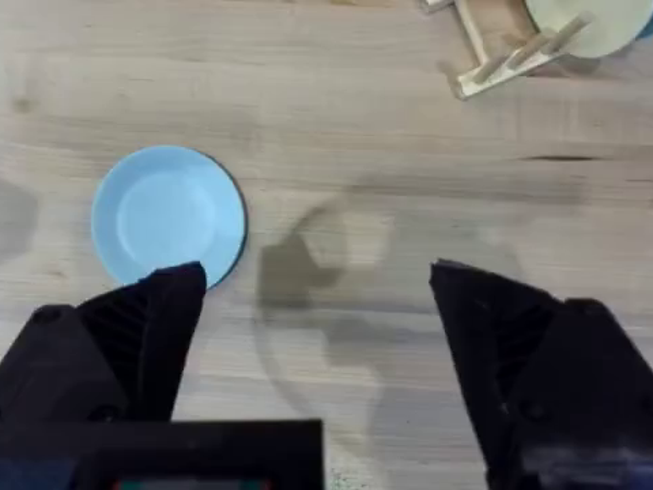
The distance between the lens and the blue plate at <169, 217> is 15 inches.
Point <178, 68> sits 14 inches from the camera.
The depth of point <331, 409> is 15 inches.
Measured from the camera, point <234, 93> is 14 inches away.
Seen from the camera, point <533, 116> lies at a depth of 14 inches.
